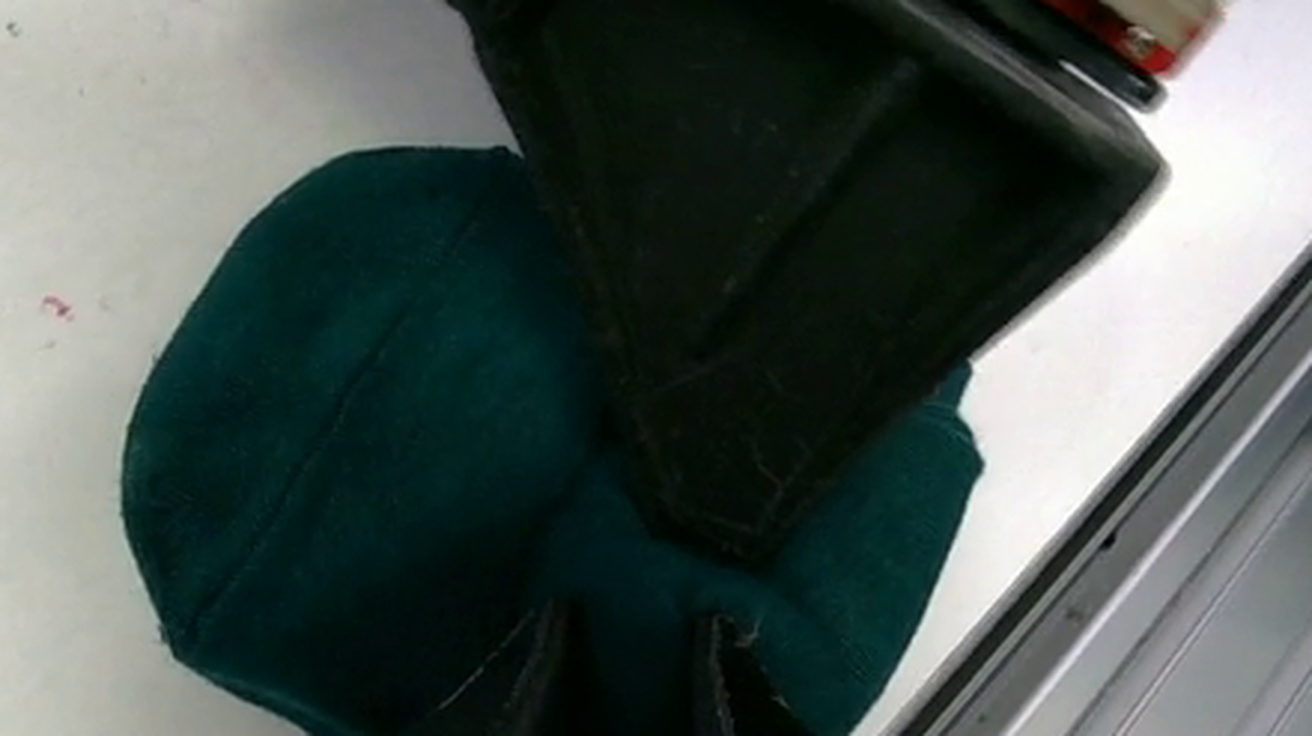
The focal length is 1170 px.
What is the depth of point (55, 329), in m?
0.144
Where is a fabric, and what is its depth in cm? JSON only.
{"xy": [371, 460], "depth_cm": 13.7}
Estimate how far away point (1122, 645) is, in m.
0.219
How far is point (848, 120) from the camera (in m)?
0.111
